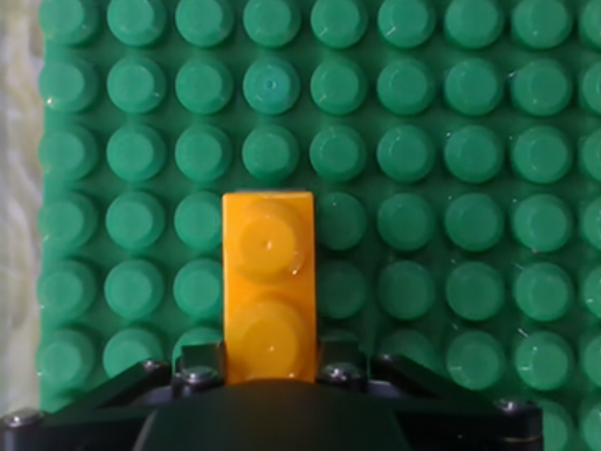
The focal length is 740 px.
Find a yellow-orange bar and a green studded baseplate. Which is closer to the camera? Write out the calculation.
Yellow-orange bar: at (269, 218), depth ≈ 23.5 cm
Green studded baseplate: at (522, 90), depth ≈ 34.6 cm
Compare the depths: 23.5 < 34.6
Closer: yellow-orange bar
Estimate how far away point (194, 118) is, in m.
0.351
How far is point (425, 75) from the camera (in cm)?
34.4
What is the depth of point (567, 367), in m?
0.342
